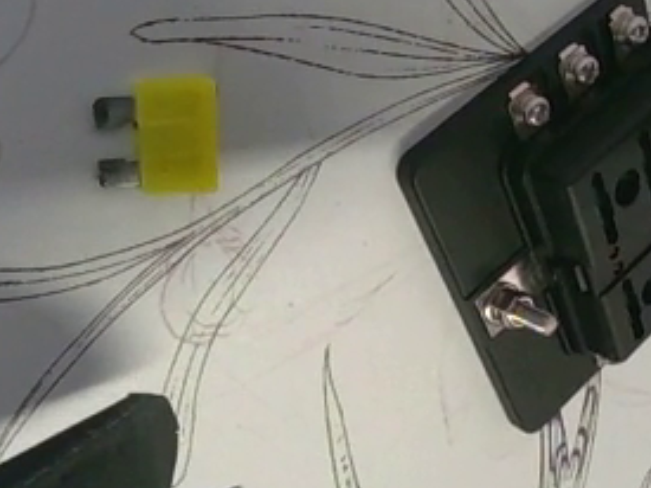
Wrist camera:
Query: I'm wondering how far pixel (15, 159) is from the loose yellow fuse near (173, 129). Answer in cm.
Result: 2.4 cm
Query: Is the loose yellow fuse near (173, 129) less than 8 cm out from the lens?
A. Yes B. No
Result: B
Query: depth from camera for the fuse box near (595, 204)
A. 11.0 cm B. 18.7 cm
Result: B
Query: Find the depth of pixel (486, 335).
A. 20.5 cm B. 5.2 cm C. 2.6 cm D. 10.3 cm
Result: A
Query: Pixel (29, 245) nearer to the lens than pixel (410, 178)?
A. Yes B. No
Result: A
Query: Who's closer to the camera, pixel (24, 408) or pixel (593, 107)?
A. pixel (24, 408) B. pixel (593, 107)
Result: A
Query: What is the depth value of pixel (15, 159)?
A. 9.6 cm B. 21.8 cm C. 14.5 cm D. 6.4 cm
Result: C
